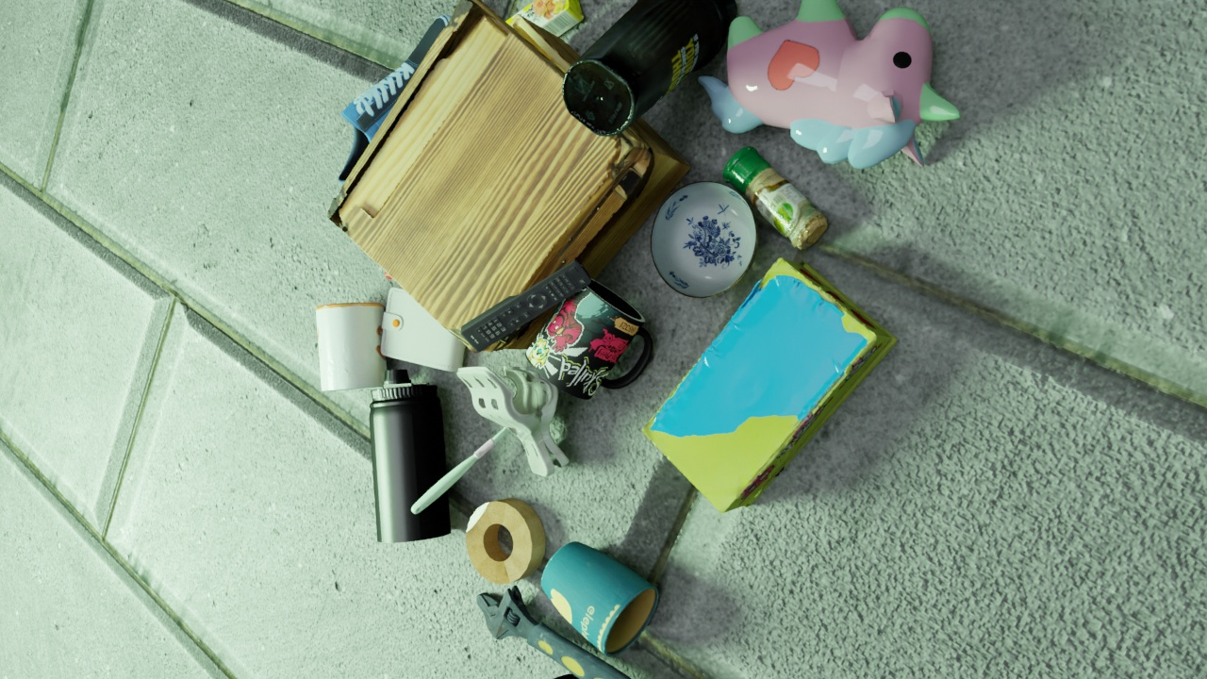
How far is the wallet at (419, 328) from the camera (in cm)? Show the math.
Edge pixels: (381, 328), (466, 348)
Physical size ≈ 10.6 cm
Size in pixels = sqrt((466 - 381)^2 + (348 - 328)^2) = 87 px
Focal length ≈ 870 px
Distance from the camera = focal length * physical size / size in pixels = 870 * 10.6 / 87 = 106.0 cm
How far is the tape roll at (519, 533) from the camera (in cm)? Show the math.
Edge pixels: (505, 499), (505, 584)
Physical size ≈ 9.7 cm
Size in pixels = 584 - 499 = 85 px
Distance from the camera = focal length * physical size / size in pixels = 870 * 9.7 / 85 = 99.3 cm
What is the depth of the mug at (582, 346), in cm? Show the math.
Edge pixels: (629, 304), (559, 390)
Physical size ≈ 11.4 cm
Size in pixels = sqrt((629 - 559)^2 + (390 - 304)^2) = 111 px
Distance from the camera = focal length * physical size / size in pixels = 870 * 11.4 / 111 = 89.4 cm
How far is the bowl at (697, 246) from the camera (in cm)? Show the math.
Edge pixels: (703, 181), (703, 297)
Physical size ≈ 11.5 cm
Size in pixels = 297 - 181 = 116 px
Distance from the camera = focal length * physical size / size in pixels = 870 * 11.5 / 116 = 86.2 cm
